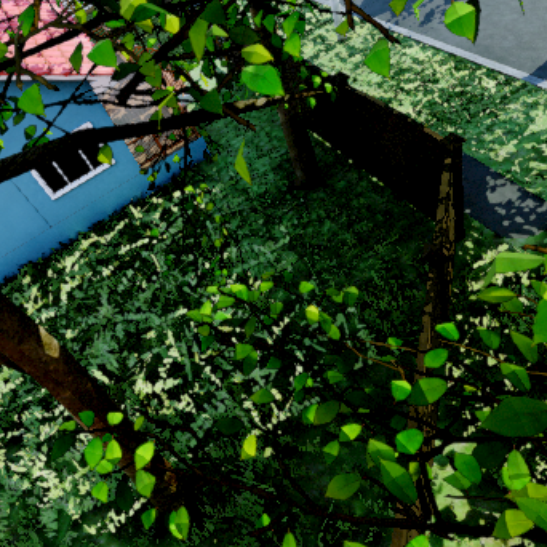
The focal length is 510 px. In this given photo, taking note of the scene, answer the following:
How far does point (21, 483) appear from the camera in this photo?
970 centimetres

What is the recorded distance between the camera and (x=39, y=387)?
36.6 ft

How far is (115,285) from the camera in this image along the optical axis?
42.8 feet

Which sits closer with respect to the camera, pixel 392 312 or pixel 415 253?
pixel 392 312

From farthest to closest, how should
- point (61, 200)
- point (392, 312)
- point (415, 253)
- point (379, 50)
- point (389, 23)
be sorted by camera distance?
point (389, 23) > point (61, 200) > point (415, 253) > point (392, 312) > point (379, 50)

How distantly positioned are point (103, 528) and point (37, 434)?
2.99 meters

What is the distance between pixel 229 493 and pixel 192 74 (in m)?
15.1

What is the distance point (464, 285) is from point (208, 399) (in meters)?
5.37

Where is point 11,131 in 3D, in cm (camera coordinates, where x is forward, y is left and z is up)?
(1171, 645, 349)

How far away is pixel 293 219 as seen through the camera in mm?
12367

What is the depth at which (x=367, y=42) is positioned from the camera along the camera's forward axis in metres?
16.8

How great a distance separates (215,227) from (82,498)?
22.4 feet

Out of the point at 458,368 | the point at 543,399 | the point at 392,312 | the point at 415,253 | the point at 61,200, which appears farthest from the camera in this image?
the point at 61,200

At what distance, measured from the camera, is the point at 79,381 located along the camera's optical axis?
5.48 m

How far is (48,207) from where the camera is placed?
13.4 meters

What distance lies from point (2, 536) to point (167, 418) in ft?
12.0

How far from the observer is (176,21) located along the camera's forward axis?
7.00 ft

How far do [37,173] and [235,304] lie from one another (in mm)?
6347

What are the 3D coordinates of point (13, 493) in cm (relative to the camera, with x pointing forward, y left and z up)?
(964, 510, -426)

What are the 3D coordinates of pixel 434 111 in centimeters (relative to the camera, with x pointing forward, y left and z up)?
(1355, -403, 422)

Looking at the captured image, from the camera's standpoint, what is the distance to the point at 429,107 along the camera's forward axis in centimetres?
1372

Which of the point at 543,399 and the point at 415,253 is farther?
the point at 415,253

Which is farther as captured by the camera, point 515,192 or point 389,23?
point 389,23
